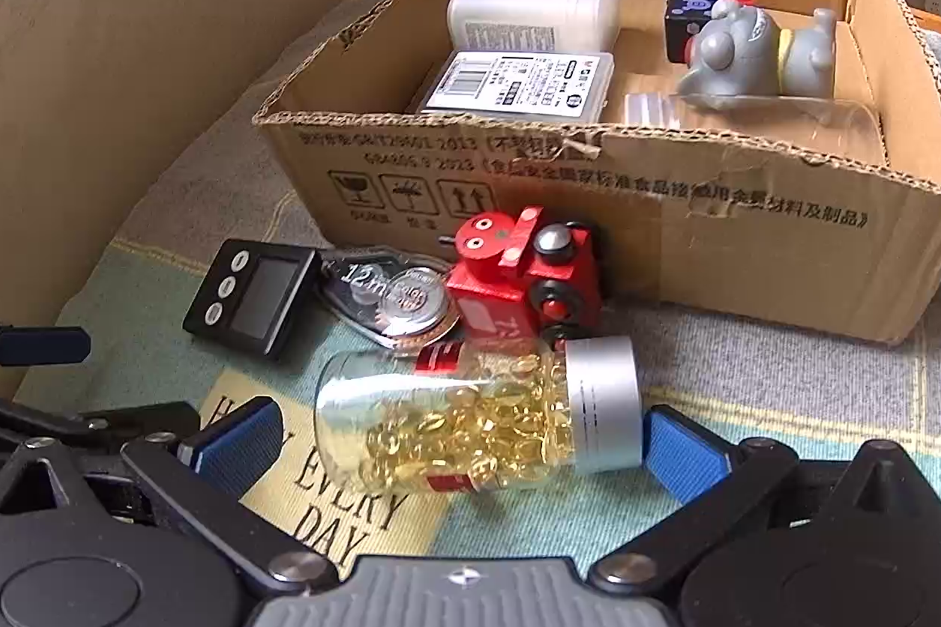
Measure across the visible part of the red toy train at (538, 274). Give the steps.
Real size ≈ 4.9 cm
Endpoints: (447, 285), (597, 268)
Size in the image = sqrt((597 - 447)^2 + (285 - 268)^2) = 151 px
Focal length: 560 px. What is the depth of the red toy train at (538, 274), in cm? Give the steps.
Distance from the camera = focal length * real size / size in the image = 560 * 4.9 / 151 = 18.2 cm
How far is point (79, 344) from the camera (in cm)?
22.9
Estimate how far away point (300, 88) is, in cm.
21.9
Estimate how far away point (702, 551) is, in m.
0.059
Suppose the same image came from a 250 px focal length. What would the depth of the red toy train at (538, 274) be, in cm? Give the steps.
Distance from the camera = focal length * real size / size in the image = 250 * 4.9 / 151 = 8.1 cm
